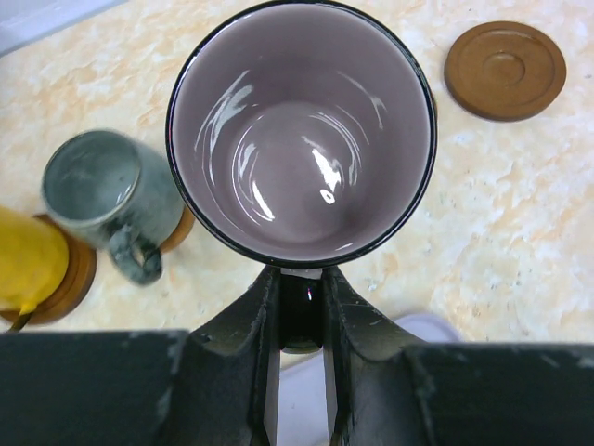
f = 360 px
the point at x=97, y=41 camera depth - 17 inches
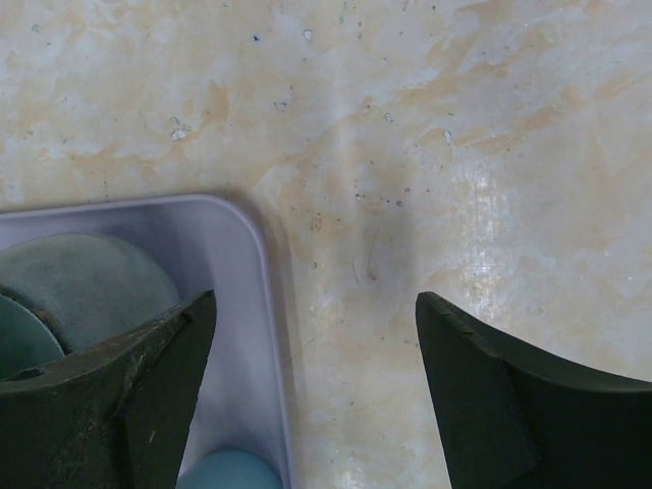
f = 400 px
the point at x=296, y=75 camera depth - 8 inches
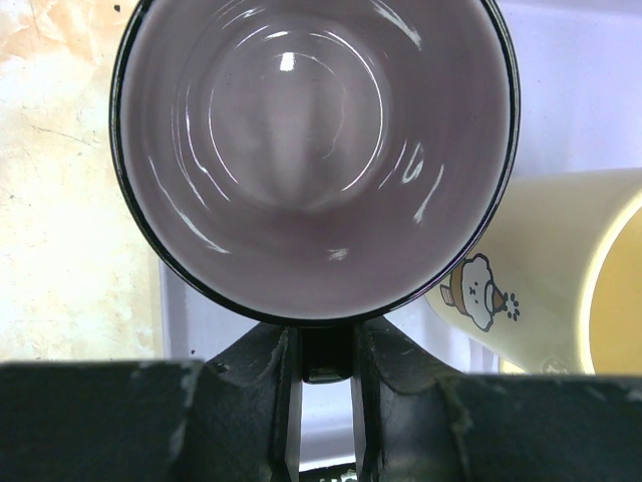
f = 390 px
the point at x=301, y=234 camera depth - 5 inches
